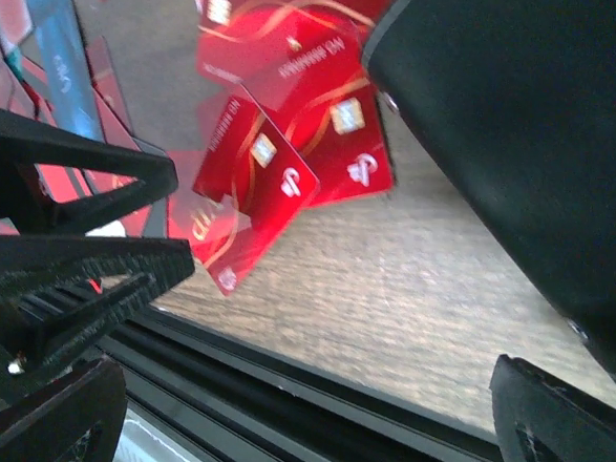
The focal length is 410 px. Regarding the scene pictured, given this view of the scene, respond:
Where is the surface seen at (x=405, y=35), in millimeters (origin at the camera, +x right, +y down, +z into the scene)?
(24, -48, 100)

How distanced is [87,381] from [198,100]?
0.431 ft

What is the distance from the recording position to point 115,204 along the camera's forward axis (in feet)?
0.590

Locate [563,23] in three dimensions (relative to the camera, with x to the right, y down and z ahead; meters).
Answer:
(0.050, -0.041, 0.081)

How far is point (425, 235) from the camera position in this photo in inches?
5.06

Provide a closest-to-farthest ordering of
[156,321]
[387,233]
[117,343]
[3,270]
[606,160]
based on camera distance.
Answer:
[606,160] → [3,270] → [387,233] → [156,321] → [117,343]

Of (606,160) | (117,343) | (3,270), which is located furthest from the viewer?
(117,343)

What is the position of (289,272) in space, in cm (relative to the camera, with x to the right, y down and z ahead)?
(-0.8, 1.7, 17.0)

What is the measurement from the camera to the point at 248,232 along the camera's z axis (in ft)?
0.585

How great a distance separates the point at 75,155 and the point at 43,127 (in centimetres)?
1.6

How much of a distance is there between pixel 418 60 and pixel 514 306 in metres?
0.073

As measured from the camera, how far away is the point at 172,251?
137mm

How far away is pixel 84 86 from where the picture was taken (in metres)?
0.233

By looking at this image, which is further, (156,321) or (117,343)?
(117,343)

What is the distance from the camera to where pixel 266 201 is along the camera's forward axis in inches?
6.56

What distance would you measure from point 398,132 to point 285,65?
4.8 centimetres

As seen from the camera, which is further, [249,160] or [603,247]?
[249,160]

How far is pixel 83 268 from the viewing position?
12.1 cm

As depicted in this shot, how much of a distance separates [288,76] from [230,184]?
0.180 ft

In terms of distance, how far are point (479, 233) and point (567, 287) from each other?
0.097 feet

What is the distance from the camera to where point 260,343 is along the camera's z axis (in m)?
0.195

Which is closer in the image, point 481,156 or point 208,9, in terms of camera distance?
point 481,156

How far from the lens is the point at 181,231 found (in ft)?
0.693
